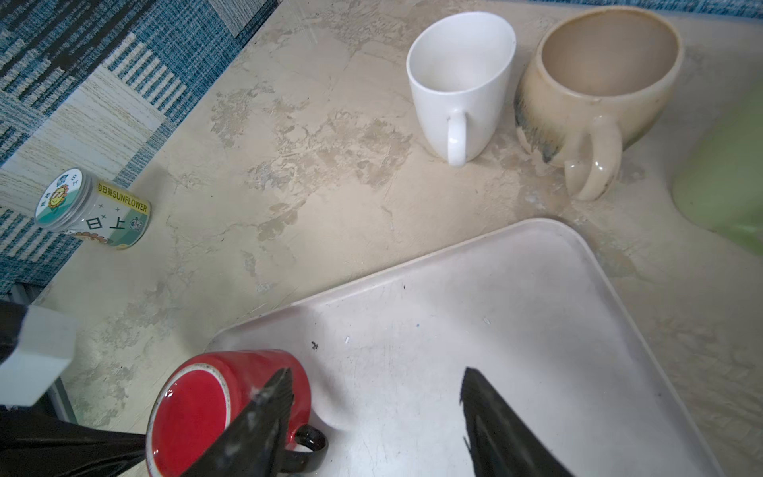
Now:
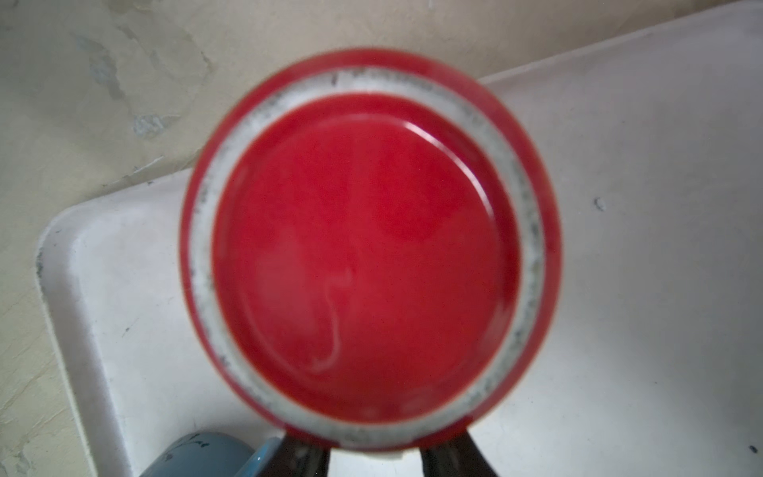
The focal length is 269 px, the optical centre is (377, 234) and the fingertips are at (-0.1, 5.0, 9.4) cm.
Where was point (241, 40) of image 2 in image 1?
[309, 248]
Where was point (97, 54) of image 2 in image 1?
[249, 258]
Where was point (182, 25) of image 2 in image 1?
[286, 243]
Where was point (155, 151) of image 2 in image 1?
[263, 300]
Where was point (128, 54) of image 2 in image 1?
[261, 257]
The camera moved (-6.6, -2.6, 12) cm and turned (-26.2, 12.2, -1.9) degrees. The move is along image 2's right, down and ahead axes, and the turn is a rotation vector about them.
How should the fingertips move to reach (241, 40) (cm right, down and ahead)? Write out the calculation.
Match in image 1: (309, 248)
Lens distortion: small, but non-square pixels can throw off triangulation
Depth by eye ~ 14.0 cm
Right of the camera ~ -7.1 cm
Down from the camera ~ -9.5 cm
Offset = (right, down, depth) - fingertips = (-7.1, -9.5, 14.0) - (-0.1, 5.0, 9.4) = (-7.0, -14.5, 4.6) cm
Would closing now pinch that exact spot? no
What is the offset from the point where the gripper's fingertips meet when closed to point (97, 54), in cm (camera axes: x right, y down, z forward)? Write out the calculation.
Match in image 1: (249, 258)
Lens distortion: small, but non-square pixels can throw off triangulation
Depth by eye ~ 14.6 cm
Right of the camera ~ -15.2 cm
Down from the camera ~ -9.2 cm
Offset = (right, down, depth) - fingertips = (-15.2, -9.2, 14.6) - (-0.1, 5.0, 9.4) = (-15.1, -14.2, 5.2) cm
Would closing now pinch that exact spot? no
